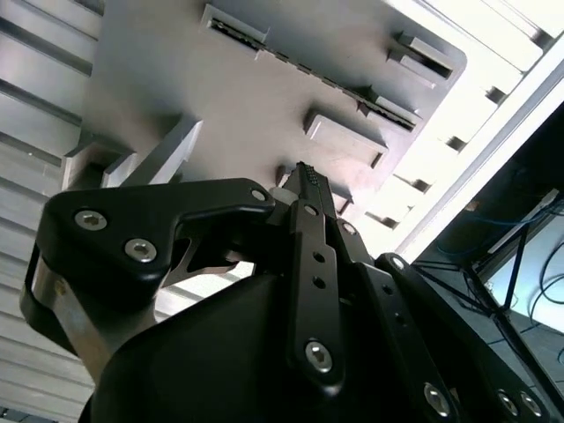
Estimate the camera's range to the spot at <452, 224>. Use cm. 125.8 cm
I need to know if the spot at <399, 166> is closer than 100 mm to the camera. no
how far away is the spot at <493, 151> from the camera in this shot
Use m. 0.257 m
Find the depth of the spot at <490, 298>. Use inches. 42.2 in
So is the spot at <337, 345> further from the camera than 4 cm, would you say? yes
